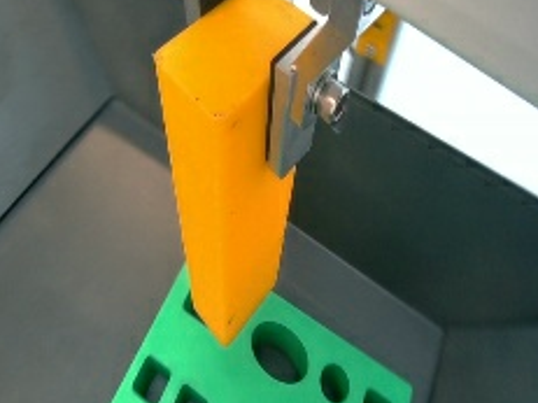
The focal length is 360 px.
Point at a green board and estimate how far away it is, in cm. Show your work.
Pixel: (313, 399)
Opposite edges: (126, 376), (397, 376)
Size in the image = 397 - 126 = 271 px
Actual size ≈ 24.5 cm
Depth = focal length · actual size / size in the image = 360 · 24.5 / 271 = 32.5 cm
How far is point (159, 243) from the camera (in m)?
0.44
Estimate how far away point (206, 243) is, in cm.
17.3
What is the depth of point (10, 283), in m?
0.41
